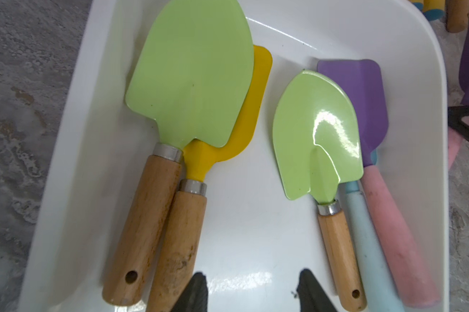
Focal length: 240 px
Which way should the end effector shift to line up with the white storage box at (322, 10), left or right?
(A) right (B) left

A

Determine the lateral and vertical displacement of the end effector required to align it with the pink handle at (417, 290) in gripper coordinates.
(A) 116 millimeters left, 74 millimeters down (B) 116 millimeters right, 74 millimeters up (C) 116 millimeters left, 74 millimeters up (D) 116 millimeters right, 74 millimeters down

D

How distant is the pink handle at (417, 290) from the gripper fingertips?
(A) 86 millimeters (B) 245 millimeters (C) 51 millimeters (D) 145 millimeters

D

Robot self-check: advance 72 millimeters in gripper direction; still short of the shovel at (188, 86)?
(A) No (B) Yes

B

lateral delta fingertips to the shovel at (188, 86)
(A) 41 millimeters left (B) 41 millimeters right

A

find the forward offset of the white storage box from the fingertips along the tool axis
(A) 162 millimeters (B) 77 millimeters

A

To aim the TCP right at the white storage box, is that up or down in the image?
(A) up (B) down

A

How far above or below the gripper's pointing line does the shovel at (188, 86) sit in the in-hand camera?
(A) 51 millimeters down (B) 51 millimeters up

B

